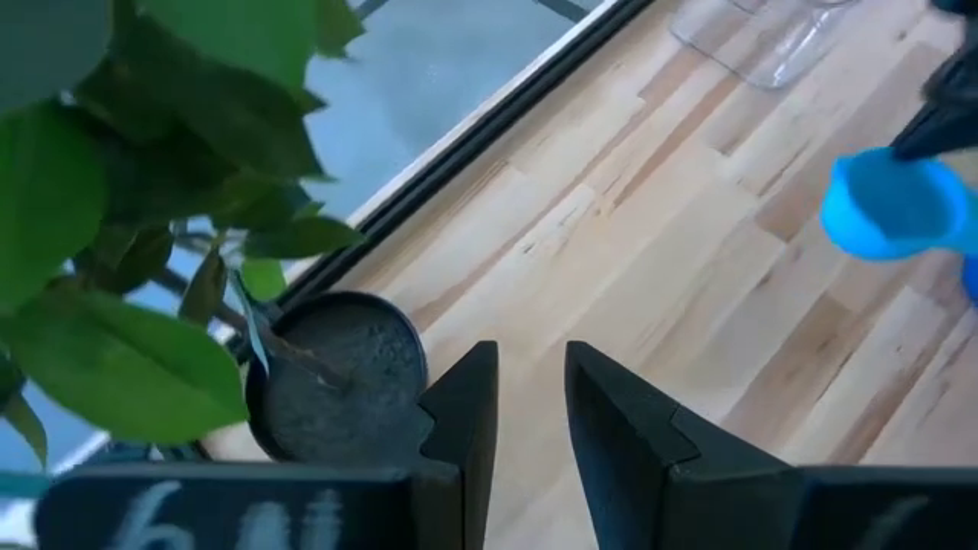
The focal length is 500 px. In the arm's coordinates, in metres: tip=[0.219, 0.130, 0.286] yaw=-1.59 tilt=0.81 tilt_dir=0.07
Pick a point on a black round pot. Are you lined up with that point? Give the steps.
Black round pot: pixel (358, 427)
Going straight down, the gripper lands at: (545, 476)
Offset right in the image ≈ -0.119 m
Offset up in the image ≈ 0.024 m
Image right, in the arm's axes = (cos(yaw), sin(yaw)) = (cos(-1.59), sin(-1.59)) = (-0.019, -1.000)
Image up, in the arm's axes = (-sin(yaw), cos(yaw)) = (1.000, -0.019)
Move = offset right × image right + offset up × image up = -0.119 × (-0.019, -1.000) + 0.024 × (1.000, -0.019) = (0.026, 0.119) m
Goal = tip + move = (0.219, 0.130) + (0.026, 0.119) = (0.245, 0.249) m
Length of the move = √(0.026² + 0.119²) = 0.122 m
Lined up (within 0.02 m)? 0.122 ≥ 0.02, so no
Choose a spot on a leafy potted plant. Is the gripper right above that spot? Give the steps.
Leafy potted plant: pixel (158, 158)
Going straight down, the gripper lands at: (545, 476)
Offset right in the image ≈ -0.072 m
Offset up in the image ≈ 0.032 m
Image right, in the arm's axes = (cos(yaw), sin(yaw)) = (cos(-1.59), sin(-1.59)) = (-0.019, -1.000)
Image up, in the arm's axes = (-sin(yaw), cos(yaw)) = (1.000, -0.019)
Move = offset right × image right + offset up × image up = -0.072 × (-0.019, -1.000) + 0.032 × (1.000, -0.019) = (0.033, 0.071) m
Goal = tip + move = (0.219, 0.130) + (0.033, 0.071) = (0.252, 0.201) m
Length of the move = √(0.033² + 0.071²) = 0.078 m
Lined up (within 0.02 m)? 0.078 ≥ 0.02, so no
